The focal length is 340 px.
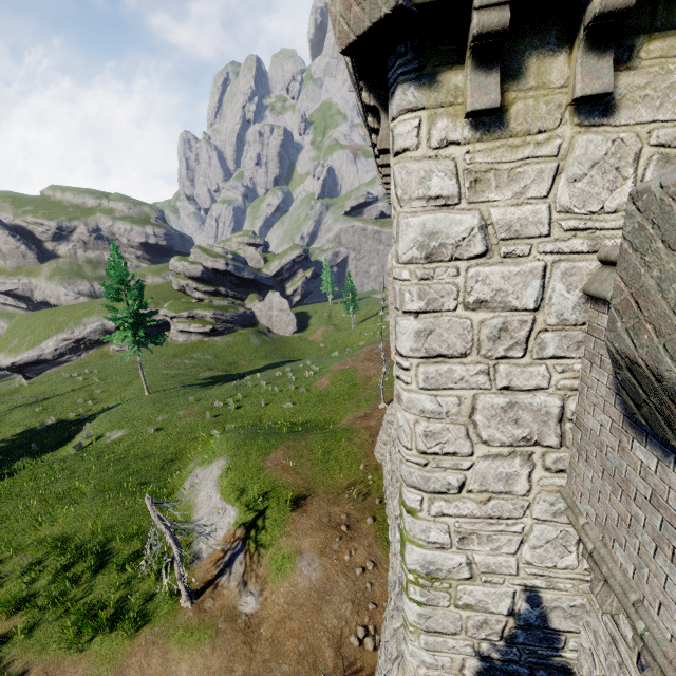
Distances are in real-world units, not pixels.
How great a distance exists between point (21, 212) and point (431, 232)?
95.4 meters

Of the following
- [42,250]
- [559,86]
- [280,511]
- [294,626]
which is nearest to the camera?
[559,86]

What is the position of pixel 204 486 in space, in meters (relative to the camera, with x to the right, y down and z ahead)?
(-6.69, 7.43, 16.92)

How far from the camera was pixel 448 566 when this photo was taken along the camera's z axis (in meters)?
5.30

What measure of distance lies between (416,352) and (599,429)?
216 centimetres

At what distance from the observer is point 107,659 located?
35.4 feet

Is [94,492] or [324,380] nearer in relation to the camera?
[94,492]

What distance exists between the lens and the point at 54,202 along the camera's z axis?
246ft

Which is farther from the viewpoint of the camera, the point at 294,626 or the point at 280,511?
the point at 280,511

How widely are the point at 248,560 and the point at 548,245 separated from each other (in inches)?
554

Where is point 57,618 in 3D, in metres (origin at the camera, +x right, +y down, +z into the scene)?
(-10.33, 10.33, 12.45)

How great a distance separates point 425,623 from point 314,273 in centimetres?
7355

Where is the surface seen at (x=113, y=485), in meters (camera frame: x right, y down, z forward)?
(-12.81, 8.41, 19.30)

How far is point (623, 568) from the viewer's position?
3.41m

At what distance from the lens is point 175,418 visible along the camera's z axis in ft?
89.1

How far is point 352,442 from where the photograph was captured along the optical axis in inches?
715

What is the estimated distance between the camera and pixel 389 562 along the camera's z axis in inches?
469

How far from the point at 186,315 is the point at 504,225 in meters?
60.1

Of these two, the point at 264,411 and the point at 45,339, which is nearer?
the point at 264,411

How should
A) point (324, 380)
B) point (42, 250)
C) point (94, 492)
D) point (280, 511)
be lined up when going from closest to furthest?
point (280, 511), point (94, 492), point (324, 380), point (42, 250)

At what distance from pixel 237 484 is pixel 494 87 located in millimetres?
16715

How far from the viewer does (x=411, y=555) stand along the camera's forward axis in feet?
17.9

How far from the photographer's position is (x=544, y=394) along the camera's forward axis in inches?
169
